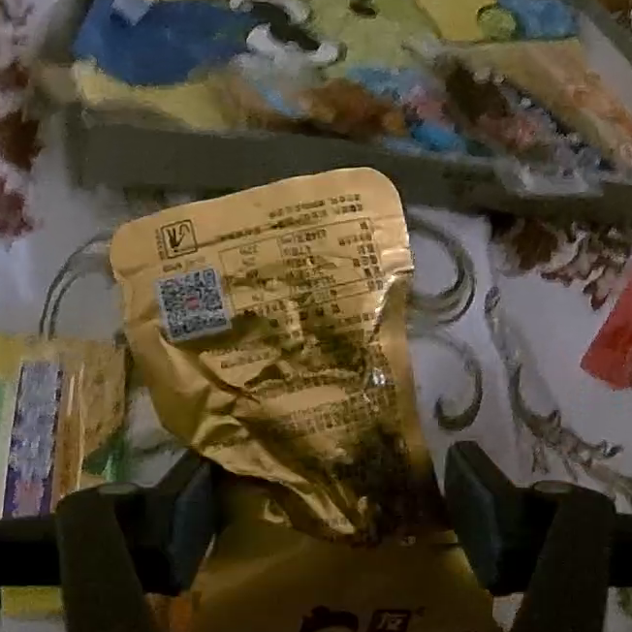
Any idea how wide the gold foil pouch @ (x=262, y=300) is (m)?
Answer: ~0.053 m
